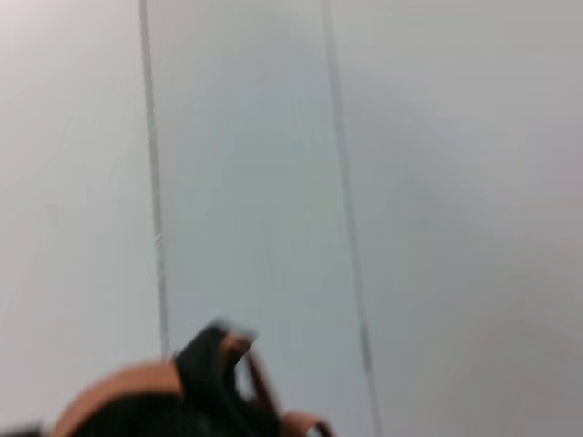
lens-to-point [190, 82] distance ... 739 millimetres.
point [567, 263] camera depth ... 466 millimetres.
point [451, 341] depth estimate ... 537 millimetres.
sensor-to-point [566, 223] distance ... 465 millimetres.
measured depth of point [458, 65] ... 532 millimetres.
